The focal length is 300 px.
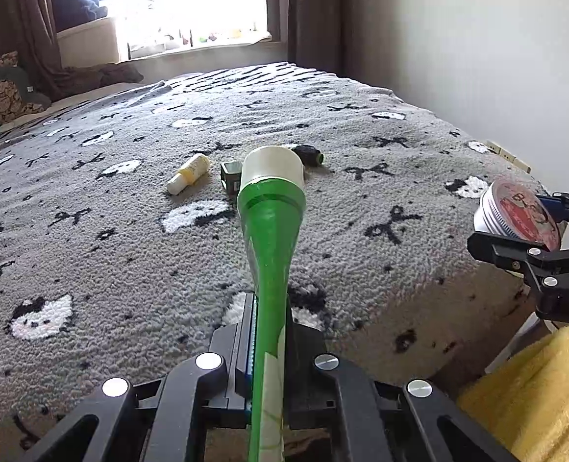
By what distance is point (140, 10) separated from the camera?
5.201ft

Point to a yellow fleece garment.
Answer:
(533, 397)

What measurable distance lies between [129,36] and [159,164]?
1.660 meters

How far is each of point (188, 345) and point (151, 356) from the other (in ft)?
0.116

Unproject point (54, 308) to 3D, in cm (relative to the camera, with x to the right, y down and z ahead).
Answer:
(-24.4, 8.4, 24.5)

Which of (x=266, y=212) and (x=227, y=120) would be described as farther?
(x=227, y=120)

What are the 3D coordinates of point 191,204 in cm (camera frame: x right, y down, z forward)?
(-12.5, -3.6, 39.3)

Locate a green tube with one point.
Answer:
(271,265)

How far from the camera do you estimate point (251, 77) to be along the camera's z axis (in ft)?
3.690

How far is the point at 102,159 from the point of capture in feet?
1.767

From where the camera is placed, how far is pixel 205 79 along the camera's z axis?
1.153 meters

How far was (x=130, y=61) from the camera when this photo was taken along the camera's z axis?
4.447ft

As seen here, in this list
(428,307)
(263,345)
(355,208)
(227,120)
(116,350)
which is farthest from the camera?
(227,120)

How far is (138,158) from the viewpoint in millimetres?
524

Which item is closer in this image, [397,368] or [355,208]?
[397,368]

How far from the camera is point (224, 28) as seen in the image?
2008 mm

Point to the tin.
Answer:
(513, 216)

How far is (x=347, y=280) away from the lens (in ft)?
0.929

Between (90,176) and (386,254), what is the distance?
52.8 centimetres

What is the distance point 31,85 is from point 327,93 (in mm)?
1583
